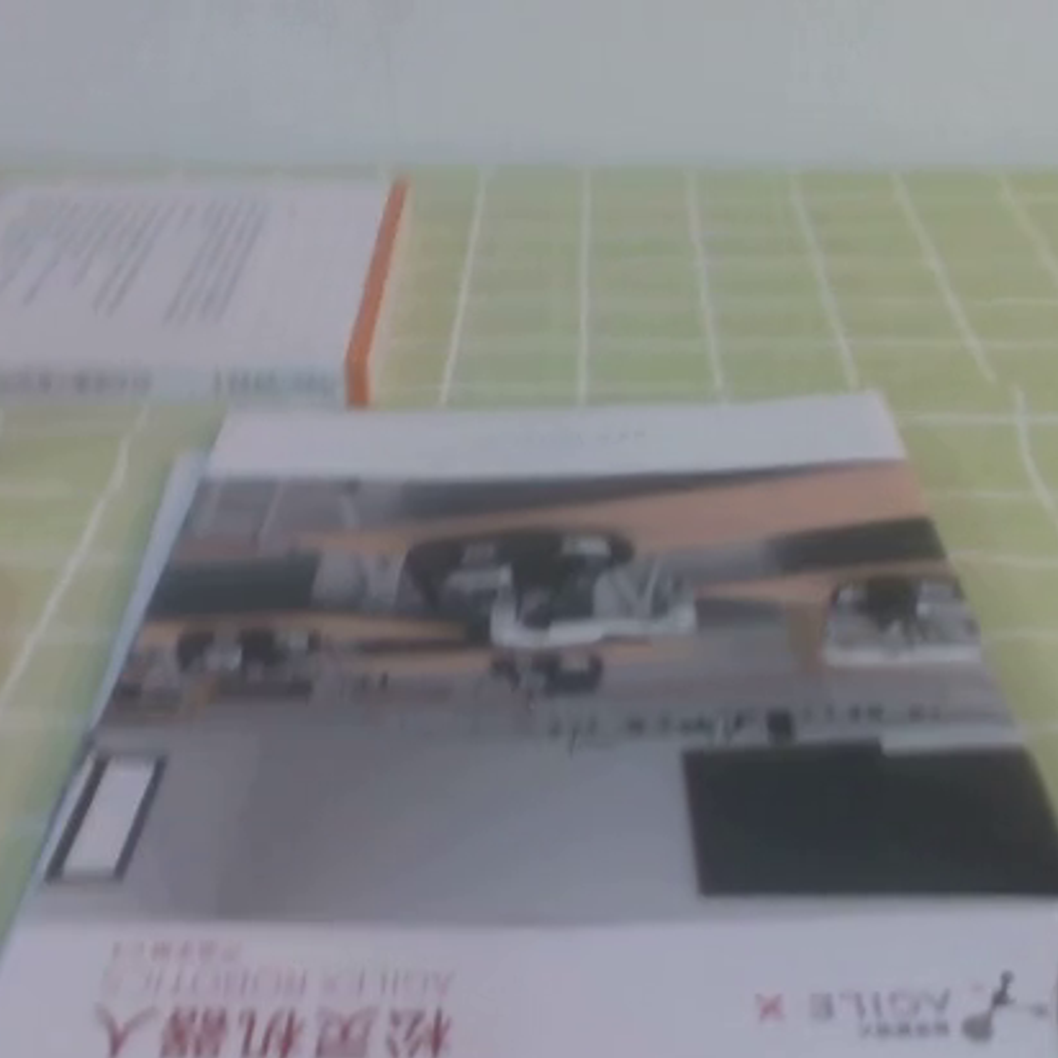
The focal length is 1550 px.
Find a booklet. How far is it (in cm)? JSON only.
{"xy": [555, 833], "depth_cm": 32.8}
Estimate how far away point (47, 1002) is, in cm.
29.0
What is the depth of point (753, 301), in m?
0.596
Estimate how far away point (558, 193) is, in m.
0.700
